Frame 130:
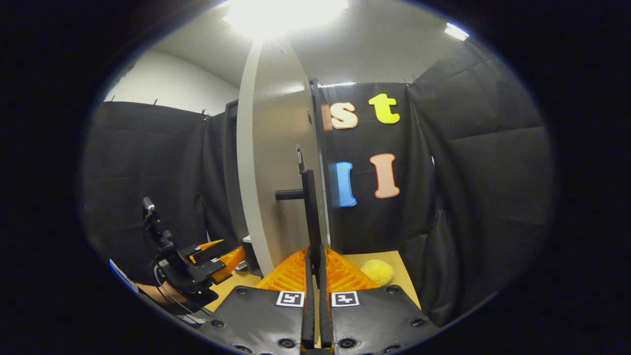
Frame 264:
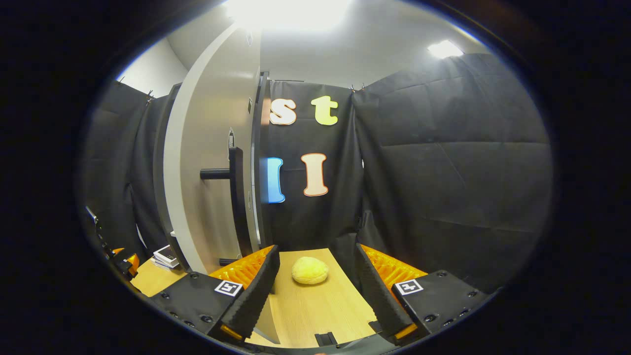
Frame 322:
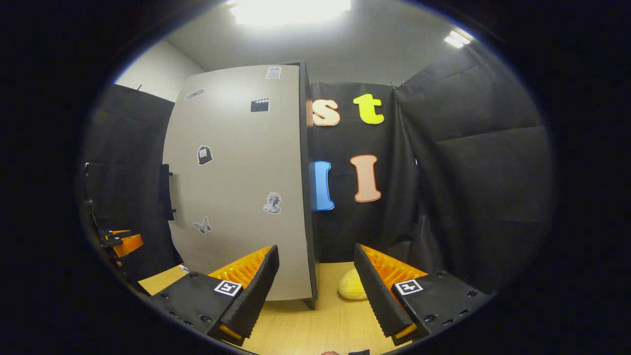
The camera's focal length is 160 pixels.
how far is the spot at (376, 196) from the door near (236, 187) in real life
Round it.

0.76 metres

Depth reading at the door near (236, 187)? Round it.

0.31 metres

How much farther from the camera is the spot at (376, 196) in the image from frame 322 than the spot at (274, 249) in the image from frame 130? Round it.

0.75 metres

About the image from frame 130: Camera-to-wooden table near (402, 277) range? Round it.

0.50 metres

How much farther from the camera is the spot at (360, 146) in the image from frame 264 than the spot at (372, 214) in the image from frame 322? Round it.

0.15 metres

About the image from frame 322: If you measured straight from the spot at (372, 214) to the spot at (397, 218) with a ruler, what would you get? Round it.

0.16 metres

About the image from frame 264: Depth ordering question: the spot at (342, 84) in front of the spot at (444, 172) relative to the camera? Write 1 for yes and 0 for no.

0

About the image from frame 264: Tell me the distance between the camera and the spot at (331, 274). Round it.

0.60 metres

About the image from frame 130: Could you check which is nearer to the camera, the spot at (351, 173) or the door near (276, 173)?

The door near (276, 173)

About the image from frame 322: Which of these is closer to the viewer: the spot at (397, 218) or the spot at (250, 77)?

The spot at (250, 77)

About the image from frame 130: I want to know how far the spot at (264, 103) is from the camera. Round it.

0.12 metres

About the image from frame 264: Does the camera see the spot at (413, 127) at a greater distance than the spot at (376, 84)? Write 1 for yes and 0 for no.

0

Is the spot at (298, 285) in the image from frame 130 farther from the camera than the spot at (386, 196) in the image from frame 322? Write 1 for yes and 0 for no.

0

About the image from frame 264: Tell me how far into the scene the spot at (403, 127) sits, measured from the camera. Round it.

0.70 metres

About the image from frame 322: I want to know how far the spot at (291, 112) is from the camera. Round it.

0.34 metres

